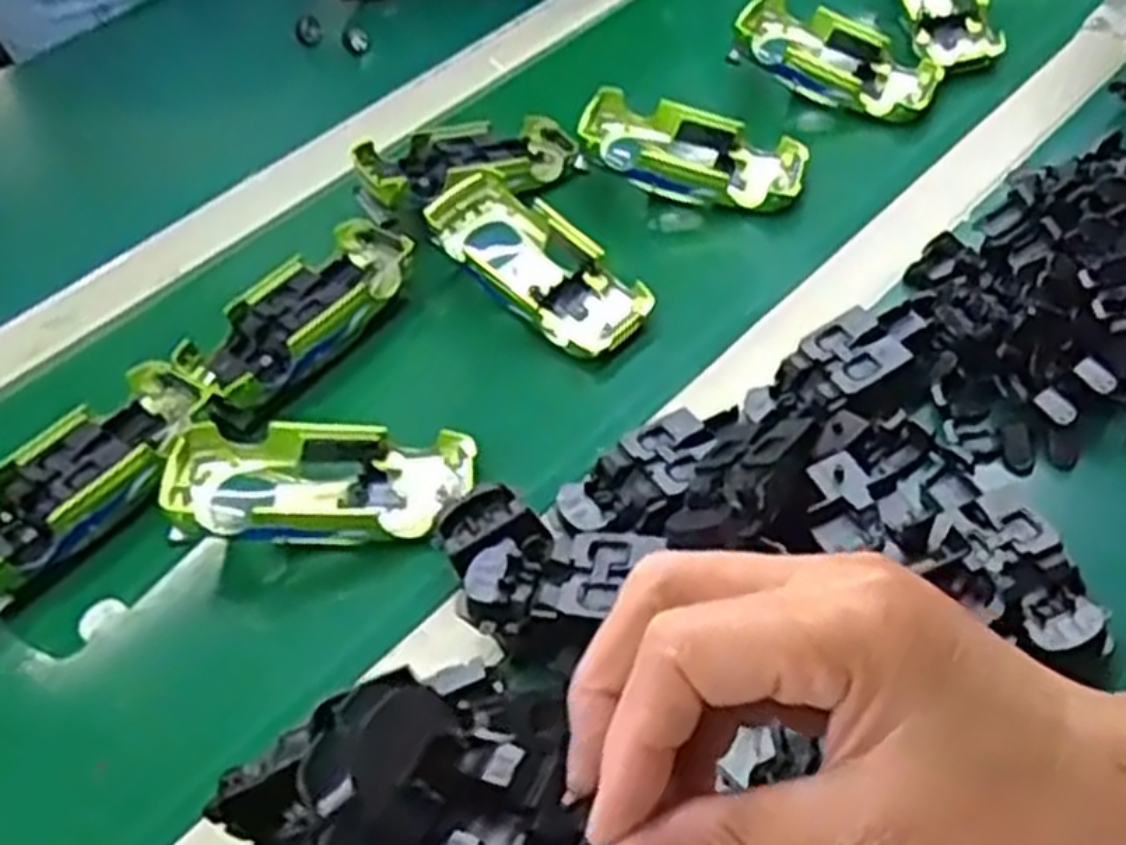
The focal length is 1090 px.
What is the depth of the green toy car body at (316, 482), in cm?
50.7
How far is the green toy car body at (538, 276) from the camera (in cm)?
59.5
